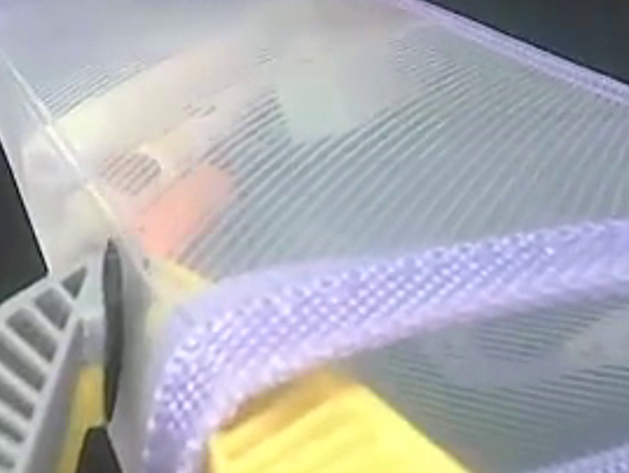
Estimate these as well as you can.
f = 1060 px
If you stretched a string from the spot at <365, 467> straight to the spot at <459, 284>, how long would it be?
2.5 centimeters.
How far off is the spot at <333, 394> from whoever took this picture?
[A] 6.8 centimeters [B] 10.5 centimeters
B
How much distance separates the camera from the spot at <281, 471>?
[A] 15.8 centimeters [B] 9.7 centimeters [C] 25.7 centimeters
B
In this image, which is closer: the spot at <73, 113> or the spot at <585, 33>?
[A] the spot at <585, 33> [B] the spot at <73, 113>
B
dist the spot at <281, 471> to the spot at <333, 394>?
1.1 centimeters.
What depth does the camera see the spot at <328, 321> at?
[A] 17.5 centimeters [B] 10.7 centimeters [C] 46.3 centimeters [D] 28.4 centimeters
B
